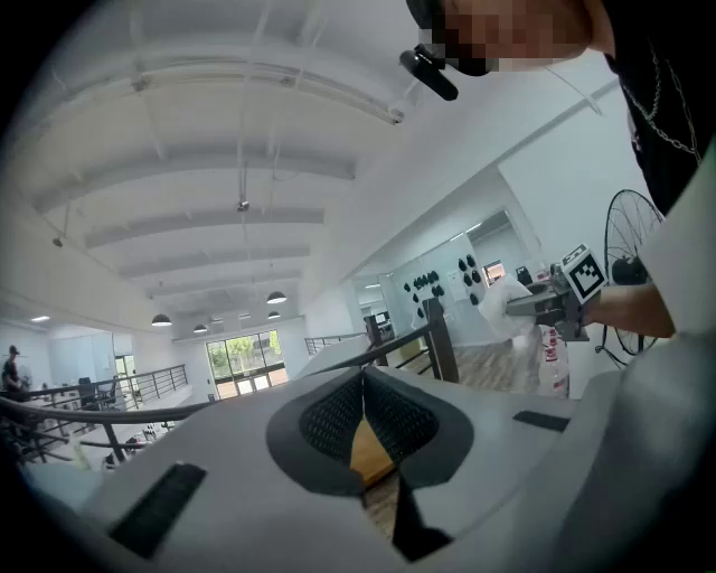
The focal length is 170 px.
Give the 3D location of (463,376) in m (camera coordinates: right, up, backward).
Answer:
(1.498, -1.311, -2.022)

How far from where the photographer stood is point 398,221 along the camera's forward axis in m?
1.940

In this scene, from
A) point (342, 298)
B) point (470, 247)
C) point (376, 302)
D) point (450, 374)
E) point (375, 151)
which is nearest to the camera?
point (450, 374)

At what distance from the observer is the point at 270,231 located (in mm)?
3514

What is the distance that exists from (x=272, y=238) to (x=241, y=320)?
157.28 inches

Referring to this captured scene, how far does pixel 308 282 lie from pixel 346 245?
8.997 ft

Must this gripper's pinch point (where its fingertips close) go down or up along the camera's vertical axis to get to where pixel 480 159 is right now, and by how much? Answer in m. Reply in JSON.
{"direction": "up", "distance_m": 1.133}

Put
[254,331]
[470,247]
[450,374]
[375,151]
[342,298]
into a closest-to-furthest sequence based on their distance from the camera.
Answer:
[450,374] < [375,151] < [470,247] < [342,298] < [254,331]

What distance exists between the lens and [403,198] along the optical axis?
183.7cm

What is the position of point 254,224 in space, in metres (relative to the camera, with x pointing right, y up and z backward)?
(-2.105, 1.229, -2.988)

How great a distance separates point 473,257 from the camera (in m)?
2.888

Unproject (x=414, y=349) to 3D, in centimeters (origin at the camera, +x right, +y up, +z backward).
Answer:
(136.5, -159.1, -390.2)

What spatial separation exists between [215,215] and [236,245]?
3.886ft

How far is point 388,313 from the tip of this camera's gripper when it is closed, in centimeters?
446.9

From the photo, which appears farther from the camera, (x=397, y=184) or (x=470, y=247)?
(x=470, y=247)

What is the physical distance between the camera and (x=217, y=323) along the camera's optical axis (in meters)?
5.372

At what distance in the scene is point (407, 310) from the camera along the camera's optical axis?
4421 millimetres

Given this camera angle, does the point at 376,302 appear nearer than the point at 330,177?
No

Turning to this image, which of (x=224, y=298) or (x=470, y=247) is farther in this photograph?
(x=224, y=298)

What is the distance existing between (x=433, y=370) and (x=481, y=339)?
2190mm

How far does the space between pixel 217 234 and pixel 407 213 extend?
375.3 centimetres

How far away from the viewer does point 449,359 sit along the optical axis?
166.5 centimetres

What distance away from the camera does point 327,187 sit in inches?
111.78

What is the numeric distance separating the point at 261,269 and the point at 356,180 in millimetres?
3972

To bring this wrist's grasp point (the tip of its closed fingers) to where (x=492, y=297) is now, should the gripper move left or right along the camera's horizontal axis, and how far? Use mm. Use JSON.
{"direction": "right", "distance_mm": 242}

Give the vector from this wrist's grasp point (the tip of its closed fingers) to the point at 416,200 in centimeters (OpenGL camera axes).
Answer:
(62.4, 98.0, -157.9)

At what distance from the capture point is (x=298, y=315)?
694.9 cm
